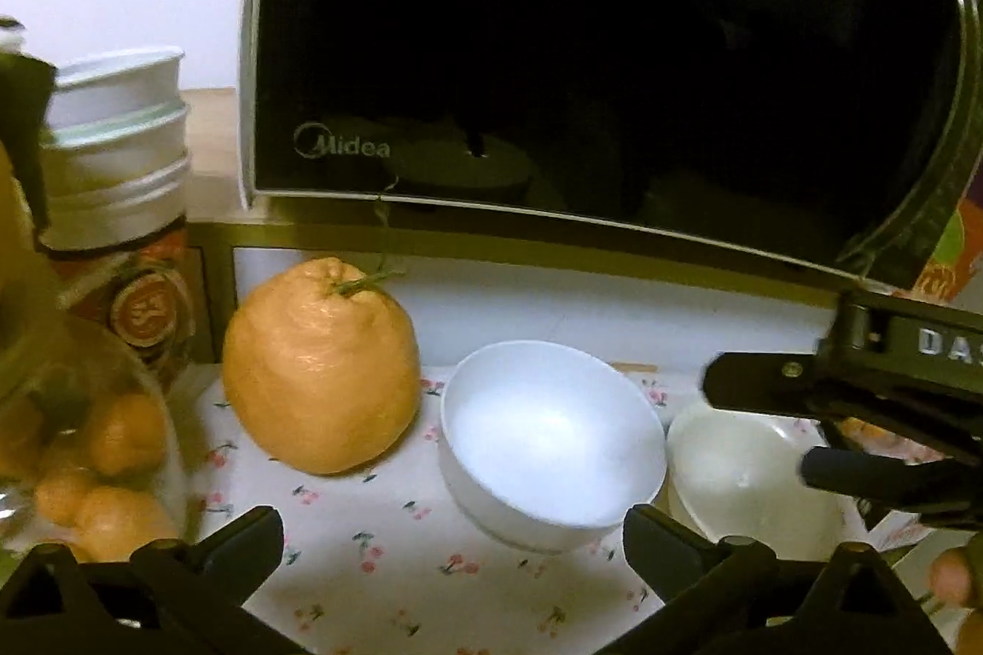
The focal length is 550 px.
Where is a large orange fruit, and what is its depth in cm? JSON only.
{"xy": [322, 370], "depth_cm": 21.2}
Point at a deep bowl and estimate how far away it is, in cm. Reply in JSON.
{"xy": [551, 442], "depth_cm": 28.4}
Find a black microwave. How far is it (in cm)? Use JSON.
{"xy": [602, 50], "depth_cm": 18.0}
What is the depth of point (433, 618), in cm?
21.7
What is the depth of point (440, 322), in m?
0.327
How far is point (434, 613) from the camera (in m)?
0.218
